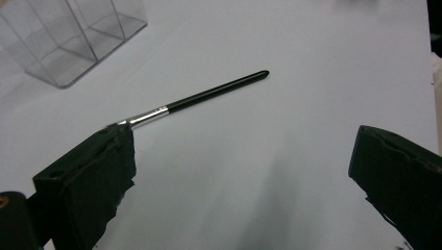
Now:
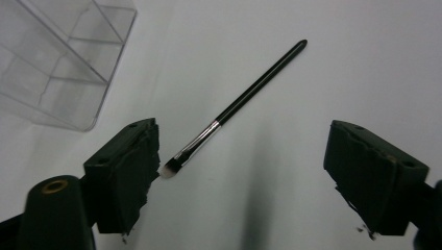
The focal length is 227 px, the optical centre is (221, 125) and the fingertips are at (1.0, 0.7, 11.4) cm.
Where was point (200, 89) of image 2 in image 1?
[167, 83]
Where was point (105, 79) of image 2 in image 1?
[97, 58]
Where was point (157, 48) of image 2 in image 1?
[149, 49]
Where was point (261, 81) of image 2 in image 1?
[217, 89]
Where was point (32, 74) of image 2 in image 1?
[47, 41]
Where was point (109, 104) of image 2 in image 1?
[91, 75]
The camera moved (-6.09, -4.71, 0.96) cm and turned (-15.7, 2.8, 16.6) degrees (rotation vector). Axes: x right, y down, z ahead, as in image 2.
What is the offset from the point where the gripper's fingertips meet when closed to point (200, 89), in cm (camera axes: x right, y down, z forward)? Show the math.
In image 1: (167, 83)
Lens distortion: small
Without the rotation = (167, 83) rotated by (15.7, -2.8, -16.6) degrees = (130, 35)
Disparity in x = 130 - 200 = -70 px
Pixels from centre = 130 - 221 = -91 px
Depth = (focal length × move right - pixels from centre × move ahead) / disparity = (227 × (-6.09) - (-91) × 0.96) / (-70) = (-1382.43 - (-87.36)) / (-70) = -1295.07 / (-70) = 18.5 cm
Right of the camera = (x - centre x) × depth / focal length = (200 - 221) × 18.5 / 227 = -1.7 cm
Down from the camera = (y - centre y) × depth / focal length = (89 - 125) × 18.5 / 227 = -2.9 cm
Offset = (right, down, depth) - fingertips = (-1.7, -2.9, 18.5) - (1.0, 0.7, 11.4) = (-2.7, -3.6, 7.1) cm
If I closed now, would that point be between the fingertips? no
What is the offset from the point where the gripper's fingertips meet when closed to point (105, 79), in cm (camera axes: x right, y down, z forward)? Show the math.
In image 1: (97, 58)
Lens distortion: small
Without the rotation = (97, 58) rotated by (15.7, -2.8, -16.6) degrees = (42, 28)
Disparity in x = 42 - 105 = -63 px
Pixels from centre = 42 - 221 = -179 px
Depth = (focal length × move right - pixels from centre × move ahead) / disparity = (227 × (-6.09) - (-179) × 0.96) / (-63) = (-1382.43 - (-171.84)) / (-63) = -1210.59 / (-63) = 19.2 cm
Right of the camera = (x - centre x) × depth / focal length = (105 - 221) × 19.2 / 227 = -9.8 cm
Down from the camera = (y - centre y) × depth / focal length = (79 - 125) × 19.2 / 227 = -3.9 cm
Offset = (right, down, depth) - fingertips = (-9.8, -3.9, 19.2) - (1.0, 0.7, 11.4) = (-10.8, -4.6, 7.8) cm
If I closed now, would that point be between the fingertips? no
